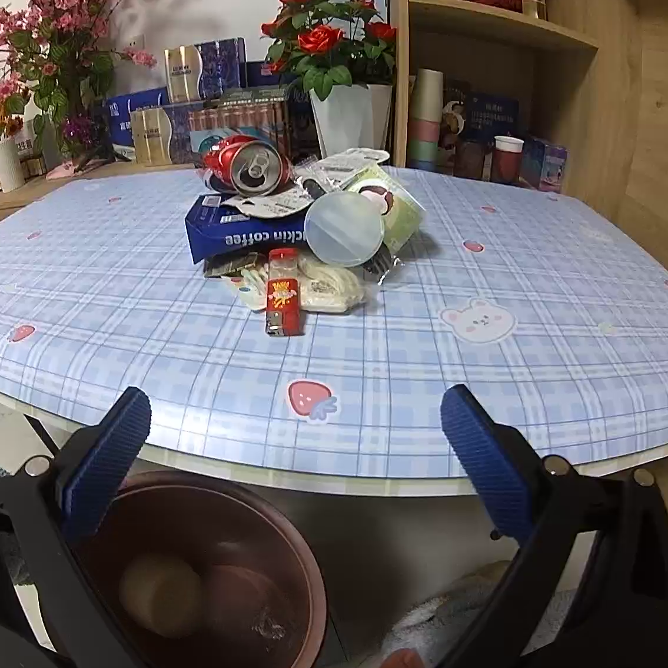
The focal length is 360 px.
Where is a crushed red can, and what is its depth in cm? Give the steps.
Position in the image: (245, 163)
Opposite edges: (229, 187), (266, 141)
Apparent span = sqrt((266 - 229)**2 + (187 - 141)**2) = 59 px
Real span ~ 5.7 cm
Distance = focal length * real span / apparent span = 360 * 5.7 / 59 = 34.8 cm
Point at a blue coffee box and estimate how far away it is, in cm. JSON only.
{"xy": [216, 229], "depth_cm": 30.4}
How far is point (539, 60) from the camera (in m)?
0.653
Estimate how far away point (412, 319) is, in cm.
26.3
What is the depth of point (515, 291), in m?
0.289
